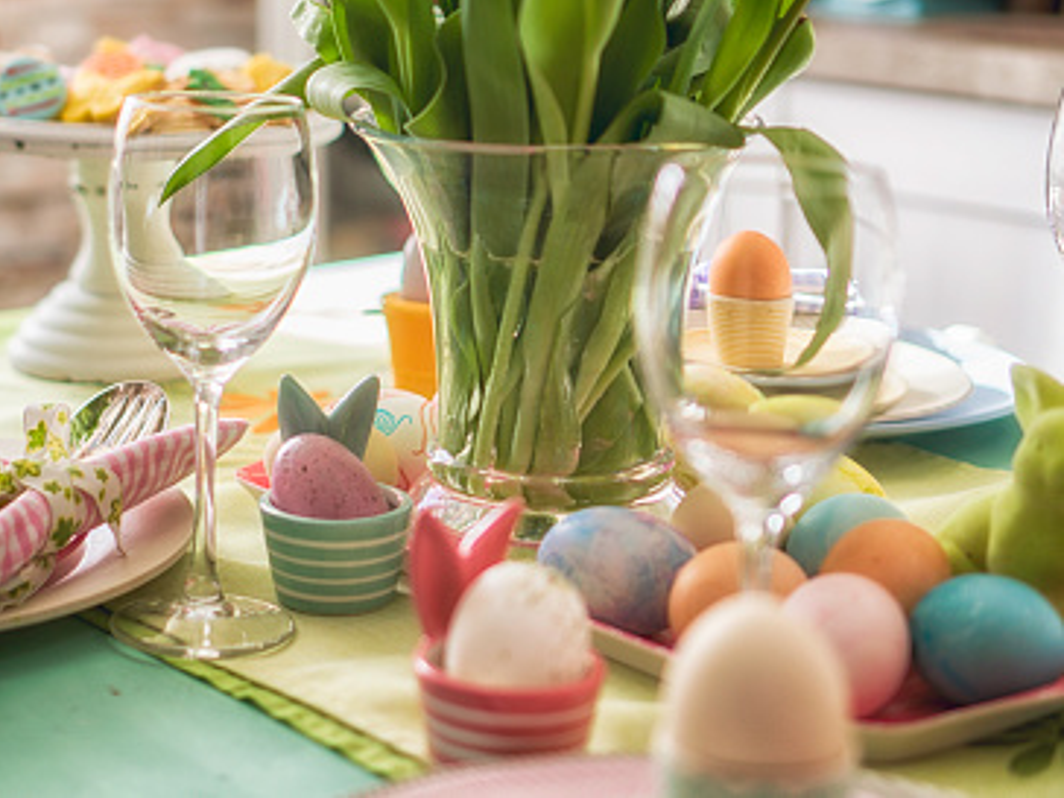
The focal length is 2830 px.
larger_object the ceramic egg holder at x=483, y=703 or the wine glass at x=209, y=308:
the wine glass
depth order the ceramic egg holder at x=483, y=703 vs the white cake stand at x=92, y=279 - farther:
the white cake stand
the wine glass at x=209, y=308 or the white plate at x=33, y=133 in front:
the wine glass
